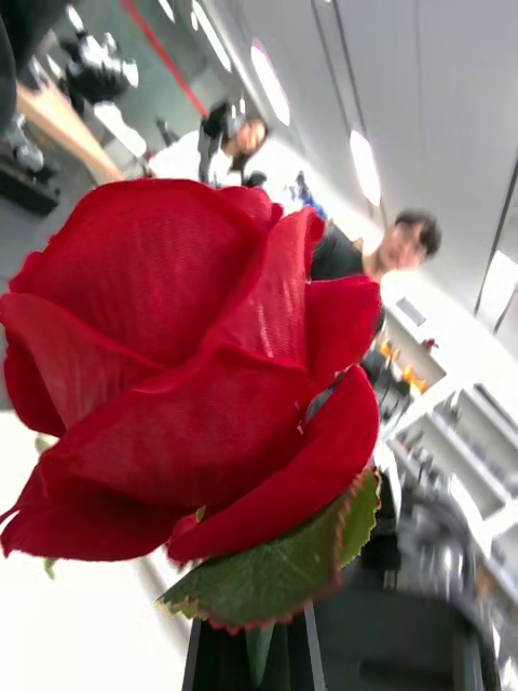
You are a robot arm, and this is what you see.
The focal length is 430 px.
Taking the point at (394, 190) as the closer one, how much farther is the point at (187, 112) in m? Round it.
0.8 meters

